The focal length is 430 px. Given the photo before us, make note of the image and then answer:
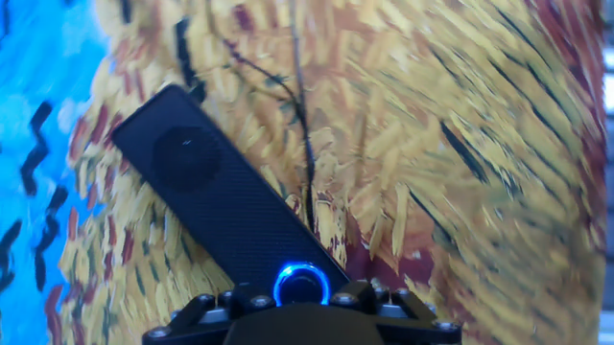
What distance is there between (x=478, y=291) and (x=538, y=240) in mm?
65

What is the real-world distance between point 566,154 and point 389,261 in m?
0.171

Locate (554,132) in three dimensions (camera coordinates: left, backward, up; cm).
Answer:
(-20.2, -35.8, 3.0)

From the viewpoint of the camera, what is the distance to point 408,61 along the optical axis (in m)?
0.351

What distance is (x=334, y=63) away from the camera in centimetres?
34.4

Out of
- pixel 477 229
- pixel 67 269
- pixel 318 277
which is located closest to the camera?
pixel 318 277

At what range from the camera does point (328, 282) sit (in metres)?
0.274

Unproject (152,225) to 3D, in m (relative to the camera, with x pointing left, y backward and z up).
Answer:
(0.116, -0.319, -0.042)

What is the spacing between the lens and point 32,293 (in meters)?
0.308

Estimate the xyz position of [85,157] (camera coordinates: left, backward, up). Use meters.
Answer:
(0.165, -0.320, 0.008)

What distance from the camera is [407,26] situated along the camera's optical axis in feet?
1.158

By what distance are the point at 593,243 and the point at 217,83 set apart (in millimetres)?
328

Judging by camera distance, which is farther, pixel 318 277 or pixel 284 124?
pixel 284 124

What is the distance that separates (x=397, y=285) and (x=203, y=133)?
187 mm

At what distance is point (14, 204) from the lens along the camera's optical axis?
12.29 inches

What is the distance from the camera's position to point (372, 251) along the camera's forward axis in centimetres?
33.3

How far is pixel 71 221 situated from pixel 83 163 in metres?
0.043

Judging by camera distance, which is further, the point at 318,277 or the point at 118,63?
the point at 118,63

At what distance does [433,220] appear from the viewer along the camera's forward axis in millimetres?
342

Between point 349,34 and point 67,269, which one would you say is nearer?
point 67,269

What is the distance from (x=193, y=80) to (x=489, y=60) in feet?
0.785

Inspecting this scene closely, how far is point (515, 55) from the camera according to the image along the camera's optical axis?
1.182ft

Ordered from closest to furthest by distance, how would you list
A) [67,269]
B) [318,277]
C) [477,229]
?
[318,277], [67,269], [477,229]
